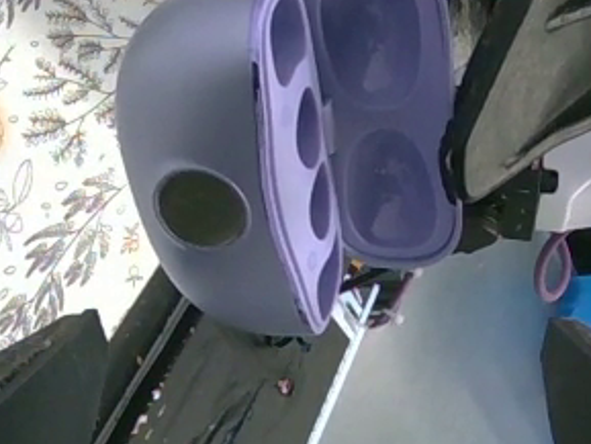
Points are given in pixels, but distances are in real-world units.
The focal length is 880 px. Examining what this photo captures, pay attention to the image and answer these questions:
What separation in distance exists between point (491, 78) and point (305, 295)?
48 mm

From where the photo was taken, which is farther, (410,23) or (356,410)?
(356,410)

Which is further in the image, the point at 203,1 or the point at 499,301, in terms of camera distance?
the point at 499,301

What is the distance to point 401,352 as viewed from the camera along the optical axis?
63.5 cm

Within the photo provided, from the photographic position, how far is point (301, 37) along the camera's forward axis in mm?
139

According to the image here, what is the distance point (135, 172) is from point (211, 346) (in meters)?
0.342

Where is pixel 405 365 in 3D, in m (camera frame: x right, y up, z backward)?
(0.081, -0.104, -0.637)

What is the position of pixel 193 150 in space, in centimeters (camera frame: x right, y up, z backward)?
(-1.5, 1.1, -13.3)

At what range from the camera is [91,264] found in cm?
41.4

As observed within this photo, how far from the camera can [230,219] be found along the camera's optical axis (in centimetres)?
13.8

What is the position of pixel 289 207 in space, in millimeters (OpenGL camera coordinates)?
(-1, 2, -138)

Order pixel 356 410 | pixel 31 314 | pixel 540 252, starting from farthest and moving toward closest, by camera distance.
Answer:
pixel 540 252 → pixel 356 410 → pixel 31 314

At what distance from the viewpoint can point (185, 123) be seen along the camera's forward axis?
0.432ft

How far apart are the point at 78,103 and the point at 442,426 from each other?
39.9cm

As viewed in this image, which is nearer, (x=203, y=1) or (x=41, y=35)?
(x=203, y=1)

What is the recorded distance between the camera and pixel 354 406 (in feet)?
1.896

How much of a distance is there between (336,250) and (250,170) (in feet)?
0.107

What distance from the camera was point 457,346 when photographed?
705 mm

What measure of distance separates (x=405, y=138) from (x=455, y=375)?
1.882 feet

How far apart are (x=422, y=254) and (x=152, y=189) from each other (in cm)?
5.3

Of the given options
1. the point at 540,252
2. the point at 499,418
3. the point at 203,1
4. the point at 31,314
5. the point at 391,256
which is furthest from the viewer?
the point at 540,252

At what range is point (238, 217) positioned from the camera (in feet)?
0.451

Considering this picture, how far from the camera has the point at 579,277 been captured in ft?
3.017
